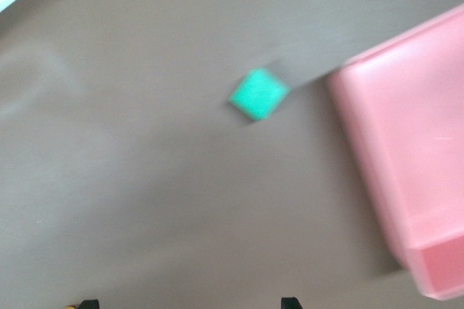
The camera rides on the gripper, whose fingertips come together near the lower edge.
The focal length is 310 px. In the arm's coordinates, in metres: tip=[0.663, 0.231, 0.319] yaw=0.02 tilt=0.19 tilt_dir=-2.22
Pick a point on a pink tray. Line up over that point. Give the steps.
Pink tray: at (399, 93)
Where the gripper would land: (226, 175)
Gap right in the image ~ 0.236 m
Gap up in the image ~ 0.117 m
Image right, in the arm's axes = (cos(yaw), sin(yaw)) = (cos(0.02), sin(0.02)) = (1.000, 0.020)
Image up, in the arm's axes = (-sin(yaw), cos(yaw)) = (-0.020, 1.000)
Move = gap right * image right + gap up * image up = 0.236 * (1.000, 0.020) + 0.117 * (-0.020, 1.000) = (0.234, 0.122) m
Target = tip + move = (0.663, 0.231) + (0.234, 0.122) = (0.897, 0.353) m
Distance to move = sqrt(0.234**2 + 0.122**2) = 0.264 m
Lined up already (within 0.02 m)? 0.264 >= 0.02, so no
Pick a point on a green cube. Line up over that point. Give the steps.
Green cube: at (261, 91)
Where the gripper would land: (226, 175)
Gap right in the image ~ 0.048 m
Gap up in the image ~ 0.119 m
Image right, in the arm's axes = (cos(yaw), sin(yaw)) = (cos(0.02), sin(0.02)) = (1.000, 0.020)
Image up, in the arm's axes = (-sin(yaw), cos(yaw)) = (-0.020, 1.000)
Move = gap right * image right + gap up * image up = 0.048 * (1.000, 0.020) + 0.119 * (-0.020, 1.000) = (0.046, 0.120) m
Target = tip + move = (0.663, 0.231) + (0.046, 0.120) = (0.709, 0.351) m
Distance to move = sqrt(0.046**2 + 0.120**2) = 0.129 m
Lined up already (within 0.02 m)? 0.129 >= 0.02, so no
